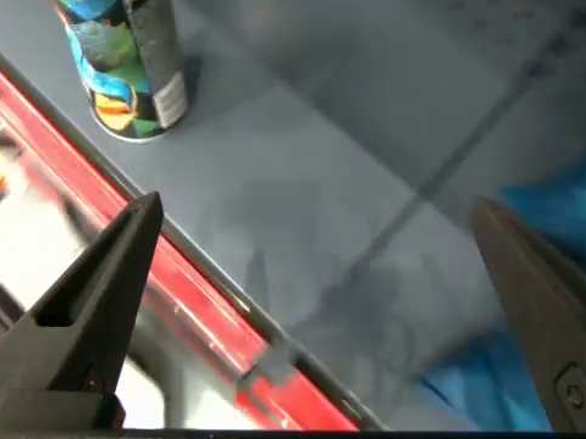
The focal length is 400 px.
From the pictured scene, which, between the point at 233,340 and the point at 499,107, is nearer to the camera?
the point at 233,340

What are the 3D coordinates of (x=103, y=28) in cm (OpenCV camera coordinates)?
(-9.1, -9.2, 19.0)

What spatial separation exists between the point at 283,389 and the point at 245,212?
0.110 m

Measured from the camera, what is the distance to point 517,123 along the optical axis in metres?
0.314

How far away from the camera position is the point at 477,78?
31.8cm

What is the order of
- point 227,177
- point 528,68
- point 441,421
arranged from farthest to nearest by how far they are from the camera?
point 528,68, point 227,177, point 441,421

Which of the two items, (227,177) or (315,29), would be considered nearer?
(227,177)

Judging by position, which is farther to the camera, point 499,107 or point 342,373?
point 499,107

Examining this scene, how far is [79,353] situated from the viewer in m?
0.071

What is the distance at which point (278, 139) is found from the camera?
282 millimetres

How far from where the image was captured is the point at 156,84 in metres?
0.235

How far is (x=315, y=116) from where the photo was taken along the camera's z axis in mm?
294

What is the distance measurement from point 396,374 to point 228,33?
27.3cm

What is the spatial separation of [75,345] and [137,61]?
186 mm

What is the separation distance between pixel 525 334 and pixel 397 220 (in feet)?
0.587

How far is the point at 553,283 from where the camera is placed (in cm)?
8.6

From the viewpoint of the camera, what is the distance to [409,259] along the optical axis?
0.261 metres

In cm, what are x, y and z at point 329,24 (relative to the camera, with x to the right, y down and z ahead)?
(3.0, -16.1, 32.9)

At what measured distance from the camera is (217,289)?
0.243 meters

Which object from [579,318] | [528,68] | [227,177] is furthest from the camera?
[528,68]

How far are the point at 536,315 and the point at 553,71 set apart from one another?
303 mm

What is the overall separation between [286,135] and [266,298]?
116 millimetres

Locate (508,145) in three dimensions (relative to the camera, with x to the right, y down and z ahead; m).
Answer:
(0.166, -0.057, 0.308)
